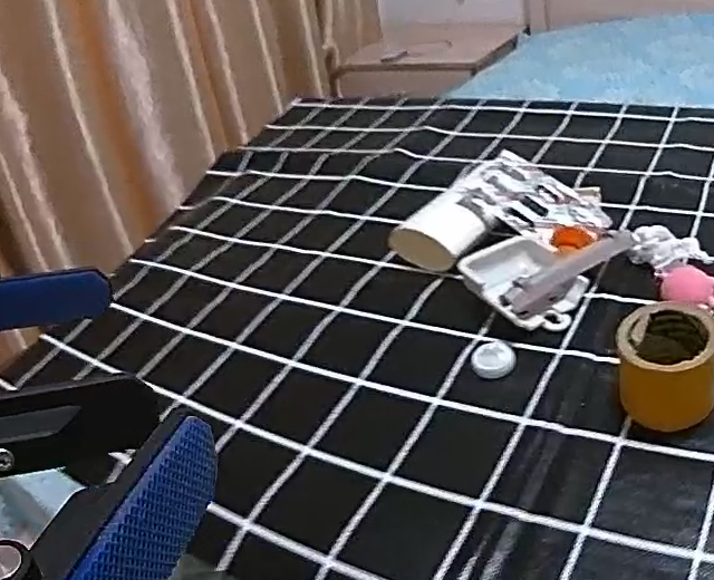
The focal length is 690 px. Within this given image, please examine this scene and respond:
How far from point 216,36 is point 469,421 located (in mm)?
1661

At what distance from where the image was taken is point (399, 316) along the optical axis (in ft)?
1.344

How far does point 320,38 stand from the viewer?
2050 millimetres

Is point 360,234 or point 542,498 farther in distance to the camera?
point 360,234

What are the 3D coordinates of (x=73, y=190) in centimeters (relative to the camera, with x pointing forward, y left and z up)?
(150.0, 67.3, 21.6)

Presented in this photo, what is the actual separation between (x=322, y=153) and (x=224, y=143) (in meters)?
1.295

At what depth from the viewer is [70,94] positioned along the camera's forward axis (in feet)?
4.645

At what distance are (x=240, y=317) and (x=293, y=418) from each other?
0.112 meters

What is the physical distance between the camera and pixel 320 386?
1.234ft

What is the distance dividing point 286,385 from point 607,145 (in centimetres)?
32.9

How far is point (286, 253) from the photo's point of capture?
1.660ft

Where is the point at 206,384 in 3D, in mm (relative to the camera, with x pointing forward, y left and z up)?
(403, 91, -56)

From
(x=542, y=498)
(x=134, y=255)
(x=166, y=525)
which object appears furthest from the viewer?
(x=134, y=255)

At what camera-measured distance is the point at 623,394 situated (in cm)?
29.7

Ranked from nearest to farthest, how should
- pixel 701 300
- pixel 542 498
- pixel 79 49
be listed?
pixel 542 498 < pixel 701 300 < pixel 79 49

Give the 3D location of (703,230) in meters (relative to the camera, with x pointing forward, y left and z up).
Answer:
(0.399, -0.221, 0.037)

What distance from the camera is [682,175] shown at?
0.459 m

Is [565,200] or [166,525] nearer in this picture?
[166,525]

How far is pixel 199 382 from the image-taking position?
0.406 meters

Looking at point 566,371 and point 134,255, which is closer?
point 566,371

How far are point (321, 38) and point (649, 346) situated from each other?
6.375 feet

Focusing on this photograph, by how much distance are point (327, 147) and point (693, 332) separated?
437 millimetres

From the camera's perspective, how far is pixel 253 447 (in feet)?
1.149
